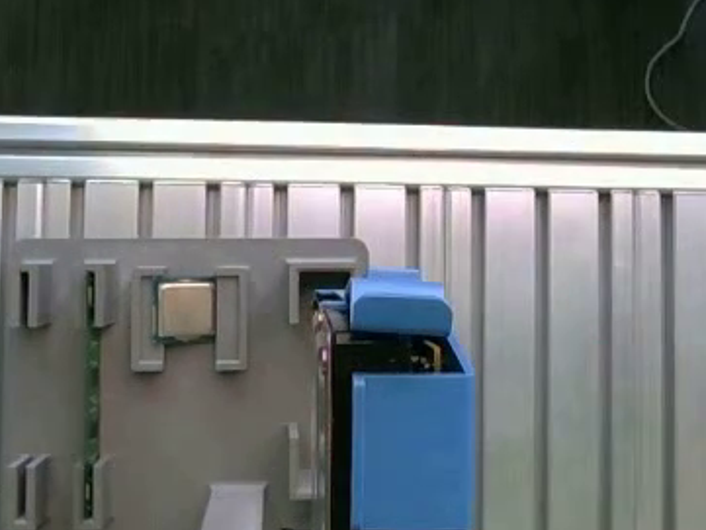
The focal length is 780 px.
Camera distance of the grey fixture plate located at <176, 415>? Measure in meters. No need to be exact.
~0.44 meters.
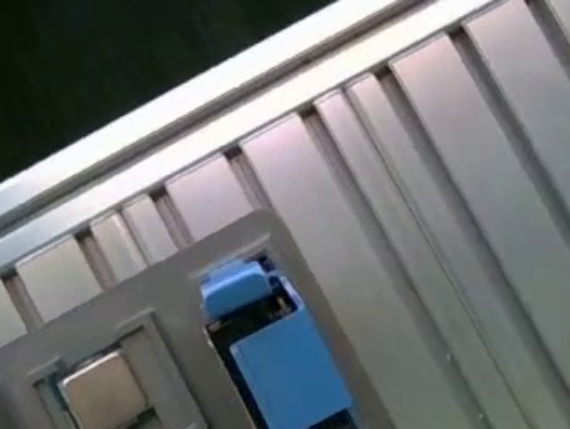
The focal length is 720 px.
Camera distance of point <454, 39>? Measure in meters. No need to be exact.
~0.35 meters.
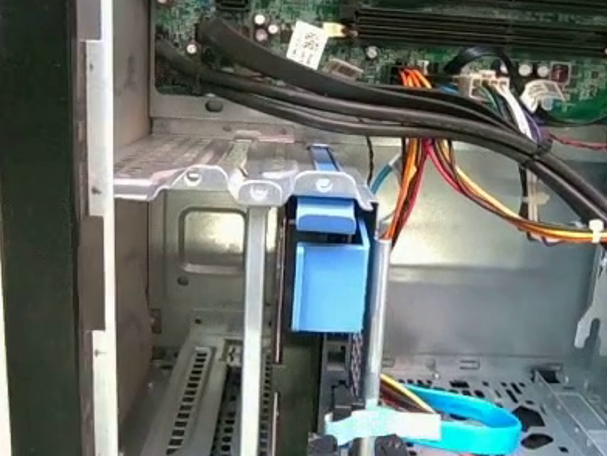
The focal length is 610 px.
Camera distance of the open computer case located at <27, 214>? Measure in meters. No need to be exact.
~0.15 meters.
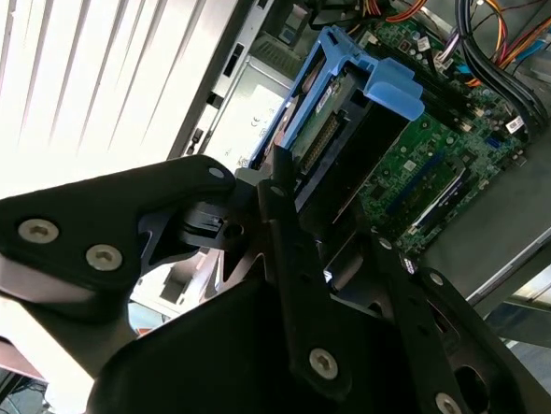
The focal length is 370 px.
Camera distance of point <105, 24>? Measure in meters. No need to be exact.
~0.44 meters.
